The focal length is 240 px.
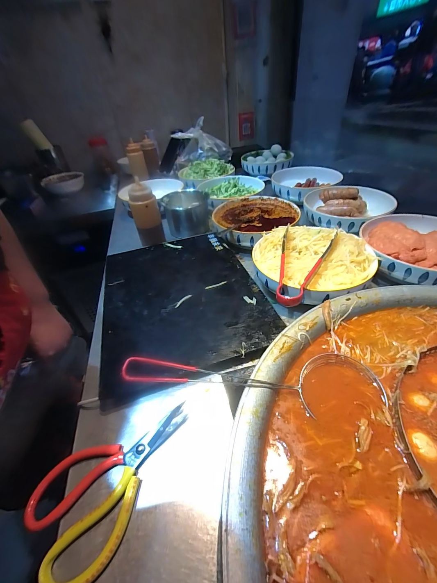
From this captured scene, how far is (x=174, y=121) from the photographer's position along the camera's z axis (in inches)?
49.10

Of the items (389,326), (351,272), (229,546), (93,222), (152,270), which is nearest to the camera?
(229,546)

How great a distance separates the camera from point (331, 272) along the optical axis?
431mm

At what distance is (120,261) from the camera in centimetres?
59.0

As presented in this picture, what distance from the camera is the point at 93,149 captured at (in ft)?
4.29

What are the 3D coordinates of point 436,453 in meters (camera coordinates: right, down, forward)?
(0.219, 0.163, 0.244)

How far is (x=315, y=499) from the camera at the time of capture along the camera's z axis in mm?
225

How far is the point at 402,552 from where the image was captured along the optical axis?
19.7 cm

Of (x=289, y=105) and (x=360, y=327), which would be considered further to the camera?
(x=289, y=105)

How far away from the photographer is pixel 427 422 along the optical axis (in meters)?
0.27

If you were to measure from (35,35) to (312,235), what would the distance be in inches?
57.63

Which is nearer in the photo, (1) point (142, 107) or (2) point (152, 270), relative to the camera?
(2) point (152, 270)

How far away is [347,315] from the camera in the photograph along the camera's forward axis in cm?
38.3

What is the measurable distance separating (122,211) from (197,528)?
835 mm

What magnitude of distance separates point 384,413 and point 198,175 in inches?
36.56

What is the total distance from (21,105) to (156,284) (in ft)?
4.55

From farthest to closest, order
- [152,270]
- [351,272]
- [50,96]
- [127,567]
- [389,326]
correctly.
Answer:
[50,96] > [152,270] > [351,272] > [389,326] > [127,567]

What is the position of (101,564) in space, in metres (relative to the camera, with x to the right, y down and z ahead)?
(-0.107, 0.251, 0.222)

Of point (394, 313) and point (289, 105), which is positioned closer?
point (394, 313)

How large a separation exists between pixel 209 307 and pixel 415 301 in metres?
0.34

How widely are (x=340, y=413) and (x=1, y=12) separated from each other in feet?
5.82

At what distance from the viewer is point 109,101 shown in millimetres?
1193

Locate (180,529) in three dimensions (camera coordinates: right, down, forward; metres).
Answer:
(-0.038, 0.241, 0.244)
